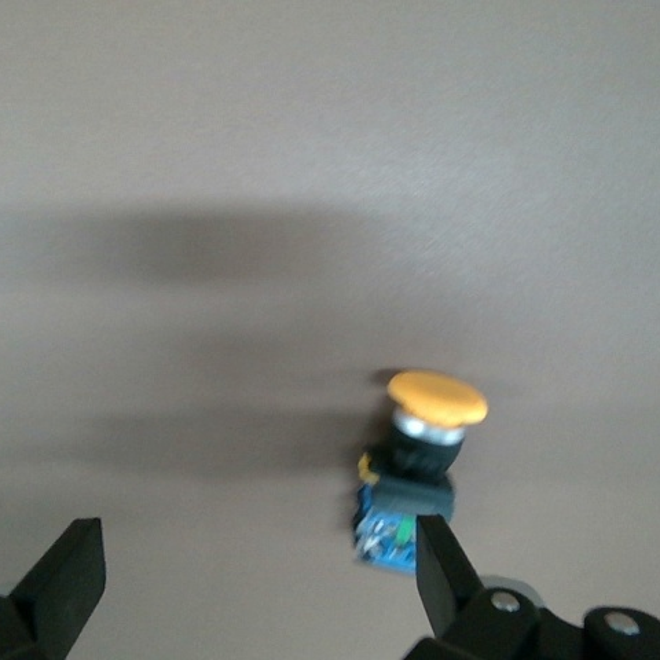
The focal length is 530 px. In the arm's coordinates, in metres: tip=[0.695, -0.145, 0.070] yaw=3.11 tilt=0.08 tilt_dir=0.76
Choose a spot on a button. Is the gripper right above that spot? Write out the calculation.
Button: pixel (418, 466)
Spot straight below the gripper: (277, 438)
Error right in the image ~ 0.057 m
Error up in the image ~ -0.002 m
Image right, in the arm's axes = (cos(yaw), sin(yaw)) = (cos(3.11), sin(3.11)) = (-1.000, 0.032)
Image up, in the arm's axes = (-sin(yaw), cos(yaw)) = (-0.032, -1.000)
Move = error right * image right + error up * image up = 0.057 * (-1.000, 0.032) + (-0.002) * (-0.032, -1.000) = (-0.057, 0.004) m
New position = tip + move = (0.695, -0.145) + (-0.057, 0.004) = (0.638, -0.141) m
Distance to move = sqrt((-0.057)**2 + 0.004**2) = 0.057 m
Lined up (within 0.02 m)? 0.057 >= 0.02, so no
